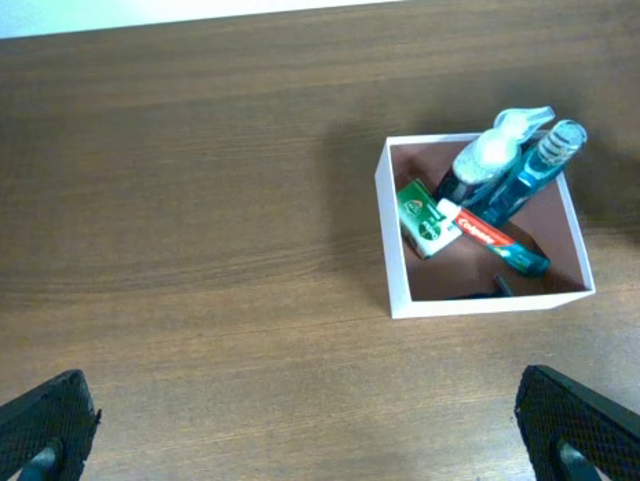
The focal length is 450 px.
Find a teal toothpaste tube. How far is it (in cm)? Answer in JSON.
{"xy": [531, 265], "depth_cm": 52.7}
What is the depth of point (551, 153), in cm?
42.6
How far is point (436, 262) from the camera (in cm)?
55.2
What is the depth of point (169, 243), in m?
0.56
